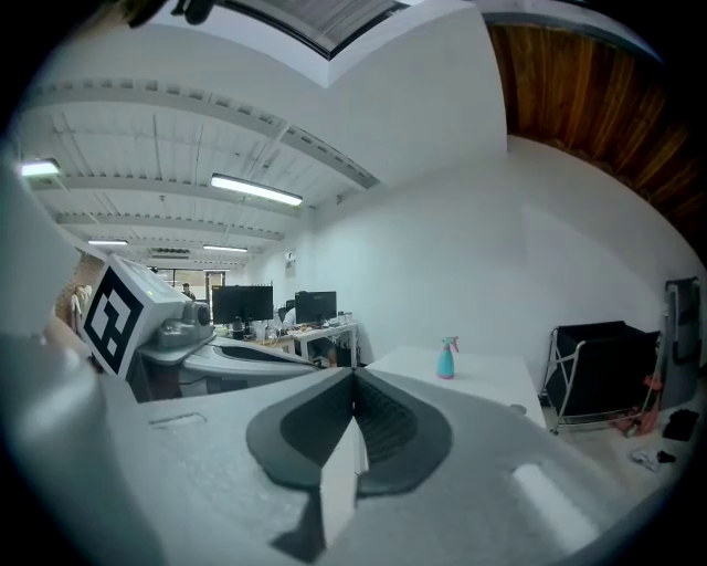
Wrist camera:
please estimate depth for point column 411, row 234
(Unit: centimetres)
Point column 411, row 234 sits about 184.2 centimetres away.
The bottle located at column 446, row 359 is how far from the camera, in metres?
Approximately 0.653 metres.
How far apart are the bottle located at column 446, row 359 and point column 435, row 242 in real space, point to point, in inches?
Looks like 53.4 inches.
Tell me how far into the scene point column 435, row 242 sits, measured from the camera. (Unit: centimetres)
Around 166.1 centimetres.
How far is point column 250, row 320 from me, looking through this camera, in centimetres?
It's 146.3 centimetres away.
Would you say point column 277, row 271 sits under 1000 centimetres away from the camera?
Yes.
